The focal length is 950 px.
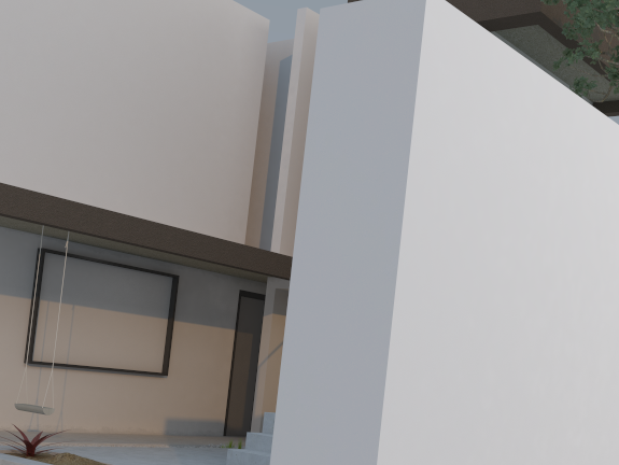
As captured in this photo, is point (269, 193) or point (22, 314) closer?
point (22, 314)

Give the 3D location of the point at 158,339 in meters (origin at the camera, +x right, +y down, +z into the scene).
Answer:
(-1.89, 1.35, 12.13)

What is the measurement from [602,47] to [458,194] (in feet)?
28.8

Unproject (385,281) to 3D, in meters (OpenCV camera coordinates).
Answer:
(0.26, 0.17, 3.24)

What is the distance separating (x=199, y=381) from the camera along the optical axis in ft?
41.5

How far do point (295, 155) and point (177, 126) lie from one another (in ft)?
5.14

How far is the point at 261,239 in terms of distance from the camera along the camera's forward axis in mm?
14068

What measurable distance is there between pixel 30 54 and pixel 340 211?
8.37 m

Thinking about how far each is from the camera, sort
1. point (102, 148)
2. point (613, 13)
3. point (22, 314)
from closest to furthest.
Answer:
point (613, 13) → point (22, 314) → point (102, 148)

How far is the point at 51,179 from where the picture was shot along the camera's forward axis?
36.4 feet

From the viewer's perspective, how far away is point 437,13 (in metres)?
3.41

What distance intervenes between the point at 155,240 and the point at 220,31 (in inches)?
172

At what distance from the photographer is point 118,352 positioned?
38.3 ft

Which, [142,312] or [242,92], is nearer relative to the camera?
[142,312]

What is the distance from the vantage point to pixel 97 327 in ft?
37.6

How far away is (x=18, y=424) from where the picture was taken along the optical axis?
10673mm

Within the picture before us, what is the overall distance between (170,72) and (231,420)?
4658mm

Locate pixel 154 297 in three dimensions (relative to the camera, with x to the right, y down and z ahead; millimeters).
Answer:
(-1928, 824, 12109)

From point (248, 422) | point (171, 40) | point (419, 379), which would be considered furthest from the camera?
point (248, 422)

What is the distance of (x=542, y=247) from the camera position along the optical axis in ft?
13.1

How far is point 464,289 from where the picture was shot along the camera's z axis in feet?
11.6

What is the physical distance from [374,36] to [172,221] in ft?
30.0

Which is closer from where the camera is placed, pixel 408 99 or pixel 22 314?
pixel 408 99
